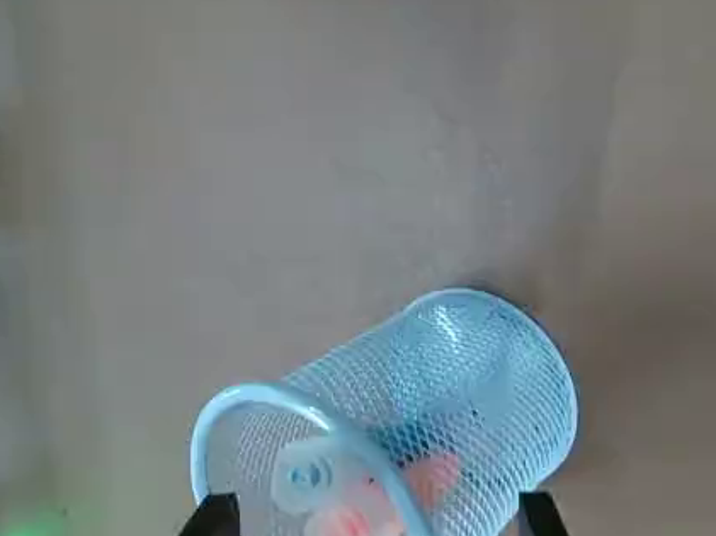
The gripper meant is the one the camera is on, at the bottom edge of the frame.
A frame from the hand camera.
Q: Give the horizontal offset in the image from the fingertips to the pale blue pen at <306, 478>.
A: 0.7 in to the left
